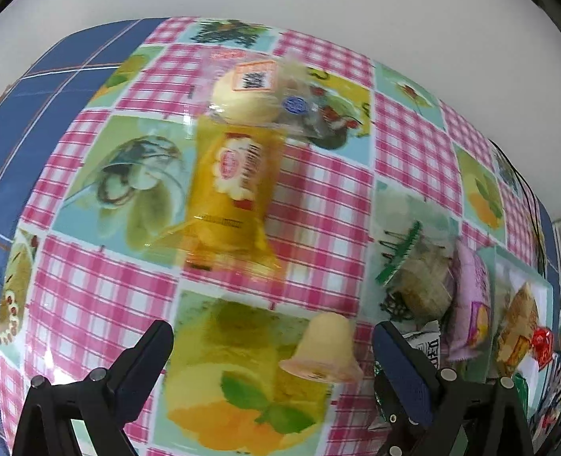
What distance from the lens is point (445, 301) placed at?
0.154 meters

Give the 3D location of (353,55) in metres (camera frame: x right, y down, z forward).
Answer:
(0.098, -0.235, 0.257)

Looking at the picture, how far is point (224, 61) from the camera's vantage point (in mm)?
147

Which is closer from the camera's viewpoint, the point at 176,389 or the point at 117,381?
the point at 117,381

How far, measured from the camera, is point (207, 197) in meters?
0.112

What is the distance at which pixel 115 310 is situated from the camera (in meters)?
0.122

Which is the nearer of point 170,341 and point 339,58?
point 170,341

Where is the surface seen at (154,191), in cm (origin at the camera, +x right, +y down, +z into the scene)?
(-8.7, -2.7, 15.3)

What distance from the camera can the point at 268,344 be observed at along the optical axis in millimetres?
137

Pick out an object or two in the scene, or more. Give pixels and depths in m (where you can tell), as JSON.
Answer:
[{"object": "small peach jelly cup", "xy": [321, 353], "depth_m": 0.110}, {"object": "yellow cake packet", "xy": [232, 191], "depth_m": 0.110}, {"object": "clear-wrapped round bun", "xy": [253, 92]}]

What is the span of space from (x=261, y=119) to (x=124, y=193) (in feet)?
0.358

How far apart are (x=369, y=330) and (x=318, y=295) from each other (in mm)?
47

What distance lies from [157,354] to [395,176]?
0.219 metres

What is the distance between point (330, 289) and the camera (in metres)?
0.157

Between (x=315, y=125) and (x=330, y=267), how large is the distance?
0.340 feet

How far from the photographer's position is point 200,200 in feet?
0.373

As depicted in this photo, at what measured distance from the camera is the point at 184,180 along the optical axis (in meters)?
0.160

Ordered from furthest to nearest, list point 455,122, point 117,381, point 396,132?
point 455,122
point 396,132
point 117,381
